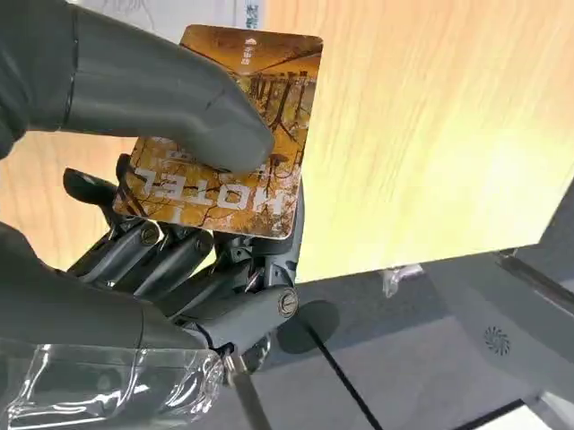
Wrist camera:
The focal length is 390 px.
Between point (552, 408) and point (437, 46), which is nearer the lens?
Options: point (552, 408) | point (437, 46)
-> point (437, 46)
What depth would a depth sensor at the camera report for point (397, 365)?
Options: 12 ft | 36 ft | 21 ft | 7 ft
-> 7 ft
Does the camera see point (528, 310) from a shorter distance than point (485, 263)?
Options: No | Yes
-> Yes
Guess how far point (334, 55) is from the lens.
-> 1 ft
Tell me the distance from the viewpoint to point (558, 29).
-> 1 ft
